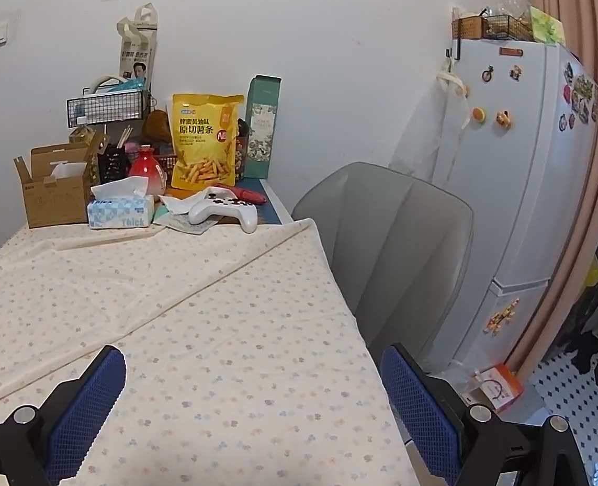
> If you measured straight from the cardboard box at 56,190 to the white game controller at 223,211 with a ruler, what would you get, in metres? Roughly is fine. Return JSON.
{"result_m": 0.39}
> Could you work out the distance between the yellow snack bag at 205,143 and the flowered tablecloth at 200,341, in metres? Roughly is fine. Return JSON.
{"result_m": 0.64}
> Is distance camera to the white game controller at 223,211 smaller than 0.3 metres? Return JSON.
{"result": false}
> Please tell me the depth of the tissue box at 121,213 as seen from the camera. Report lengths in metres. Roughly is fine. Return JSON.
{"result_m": 0.60}
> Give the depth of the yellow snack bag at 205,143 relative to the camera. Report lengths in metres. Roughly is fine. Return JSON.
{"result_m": 0.85}
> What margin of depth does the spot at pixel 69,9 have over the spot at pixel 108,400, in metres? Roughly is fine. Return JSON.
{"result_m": 0.59}
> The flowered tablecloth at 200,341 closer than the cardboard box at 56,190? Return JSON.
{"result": true}
